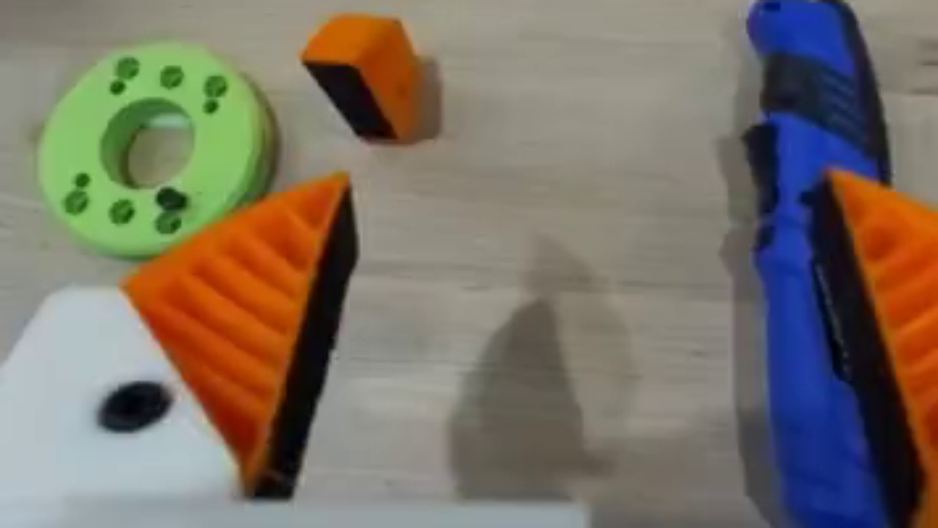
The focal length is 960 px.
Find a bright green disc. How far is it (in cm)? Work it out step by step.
Location: (158, 80)
Edges: (49, 201), (252, 87)
Size in the image = sqrt((252 - 49)**2 + (201 - 87)**2) = 233 px
Real size ~ 8.9 cm
Distance from the camera = focal length * real size / size in the image = 960 * 8.9 / 233 = 36.7 cm
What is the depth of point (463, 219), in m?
0.389
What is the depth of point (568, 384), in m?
0.368
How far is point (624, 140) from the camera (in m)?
0.398
